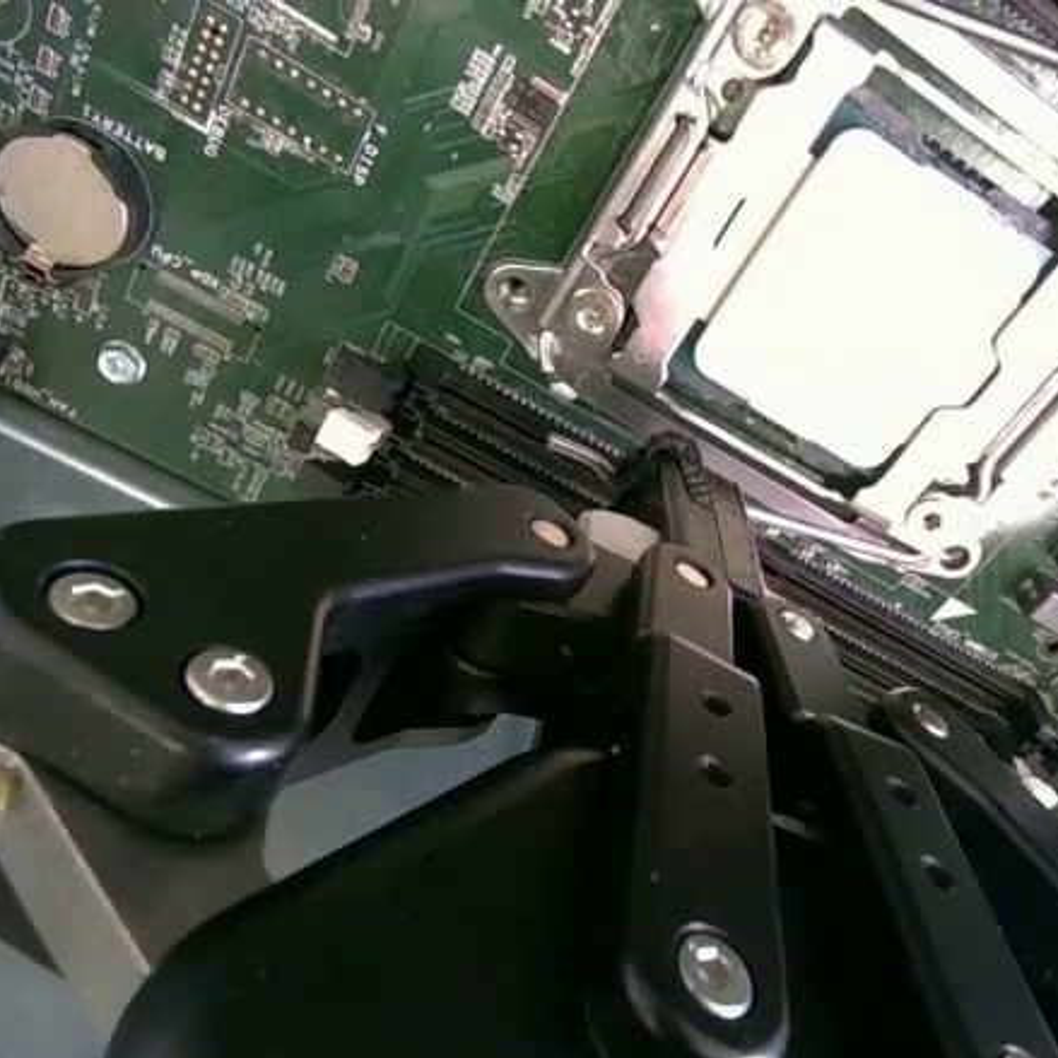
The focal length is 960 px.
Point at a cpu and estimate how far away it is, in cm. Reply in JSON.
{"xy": [866, 290], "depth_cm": 14.7}
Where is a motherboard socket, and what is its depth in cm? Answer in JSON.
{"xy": [577, 300], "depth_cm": 15.2}
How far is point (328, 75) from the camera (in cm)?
14.1
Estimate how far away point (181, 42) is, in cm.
13.9
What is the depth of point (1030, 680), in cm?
19.7
